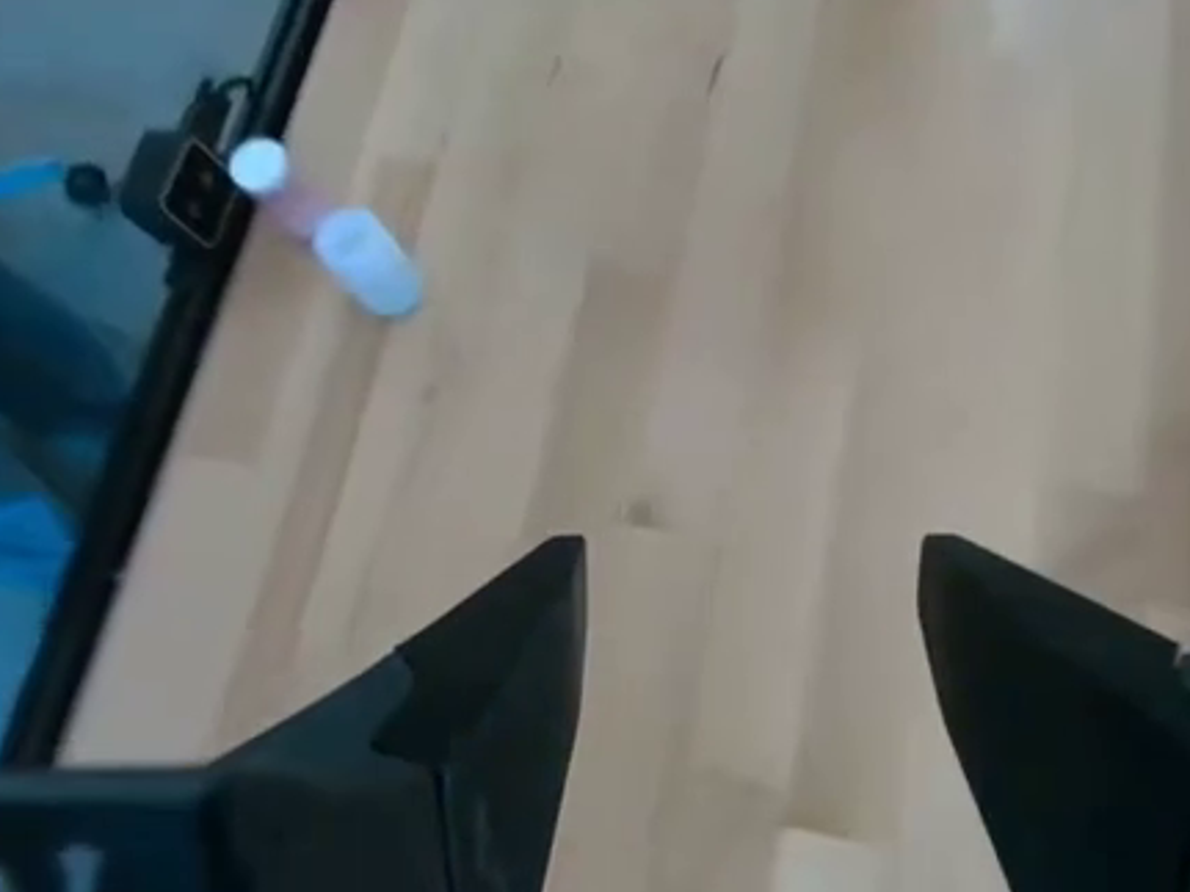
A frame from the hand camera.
The white bottle @ (354, 249) is approximately 0.032 m in width.
The range from the camera to the white bottle @ (354, 249) is 0.409 m.
